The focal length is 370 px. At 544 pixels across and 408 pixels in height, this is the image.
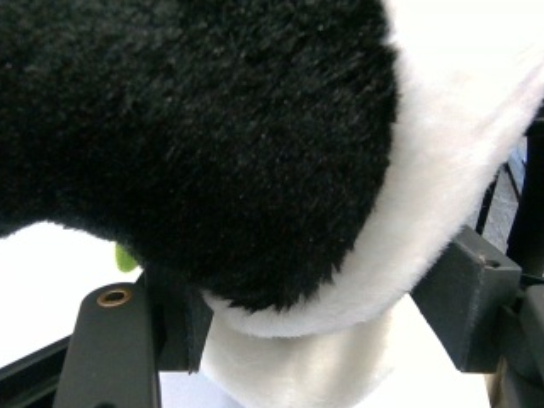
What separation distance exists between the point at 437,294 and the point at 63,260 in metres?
0.250

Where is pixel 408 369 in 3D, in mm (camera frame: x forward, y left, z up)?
(203, -76, -92)

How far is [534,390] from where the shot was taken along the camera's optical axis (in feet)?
0.211

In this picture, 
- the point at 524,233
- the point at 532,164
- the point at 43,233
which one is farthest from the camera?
the point at 524,233

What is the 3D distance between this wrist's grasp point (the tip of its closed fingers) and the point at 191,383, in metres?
0.136

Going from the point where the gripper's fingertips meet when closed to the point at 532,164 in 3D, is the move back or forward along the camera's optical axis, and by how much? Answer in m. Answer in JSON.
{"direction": "forward", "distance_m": 0.304}

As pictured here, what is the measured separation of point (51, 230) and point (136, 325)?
254 mm

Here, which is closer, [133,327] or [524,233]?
[133,327]

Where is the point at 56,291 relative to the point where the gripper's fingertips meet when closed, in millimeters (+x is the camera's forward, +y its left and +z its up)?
(126, 151, -49)

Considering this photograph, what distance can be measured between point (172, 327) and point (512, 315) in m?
0.067

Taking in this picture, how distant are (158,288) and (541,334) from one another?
2.67 inches

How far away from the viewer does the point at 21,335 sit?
21.9 cm

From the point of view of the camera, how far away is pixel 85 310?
0.211 feet

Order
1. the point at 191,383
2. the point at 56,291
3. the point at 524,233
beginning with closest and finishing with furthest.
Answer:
the point at 191,383
the point at 56,291
the point at 524,233

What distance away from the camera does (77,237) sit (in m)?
0.269

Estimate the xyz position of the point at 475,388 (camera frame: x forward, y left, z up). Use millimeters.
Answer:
(197, -111, -101)

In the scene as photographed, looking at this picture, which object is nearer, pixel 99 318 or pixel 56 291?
pixel 99 318

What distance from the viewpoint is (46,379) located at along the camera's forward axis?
0.064m

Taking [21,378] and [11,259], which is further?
[11,259]

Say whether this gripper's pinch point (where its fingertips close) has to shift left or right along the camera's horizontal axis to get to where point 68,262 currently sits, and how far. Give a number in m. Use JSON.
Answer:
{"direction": "left", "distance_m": 0.151}

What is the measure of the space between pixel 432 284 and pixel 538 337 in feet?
0.094

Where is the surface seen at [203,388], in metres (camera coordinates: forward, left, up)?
(0.198, 0.037, -0.099)

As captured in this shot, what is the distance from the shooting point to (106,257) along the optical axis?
0.843ft

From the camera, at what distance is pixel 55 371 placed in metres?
0.065

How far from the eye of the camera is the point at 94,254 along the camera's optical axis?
0.259 meters

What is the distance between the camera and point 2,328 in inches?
8.72
